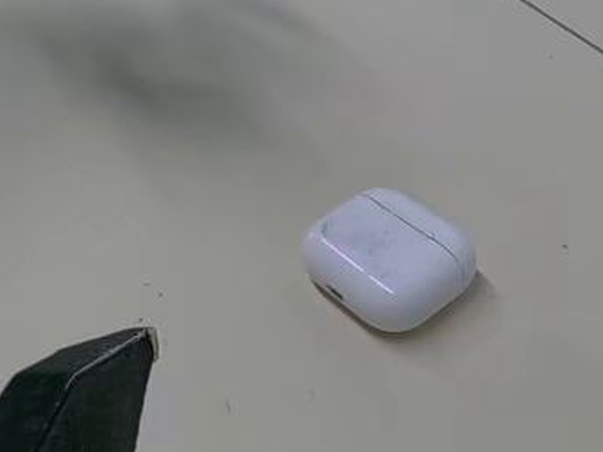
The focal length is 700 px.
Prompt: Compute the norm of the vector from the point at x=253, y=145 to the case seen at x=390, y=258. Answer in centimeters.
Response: Just about 10.4 cm.

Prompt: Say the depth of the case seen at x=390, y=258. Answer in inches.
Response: About 8.1 in from the camera.

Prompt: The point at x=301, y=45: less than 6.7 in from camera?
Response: Nope.

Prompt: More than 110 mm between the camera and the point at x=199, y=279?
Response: Yep.

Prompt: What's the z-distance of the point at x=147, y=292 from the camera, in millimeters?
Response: Roughly 237 mm.

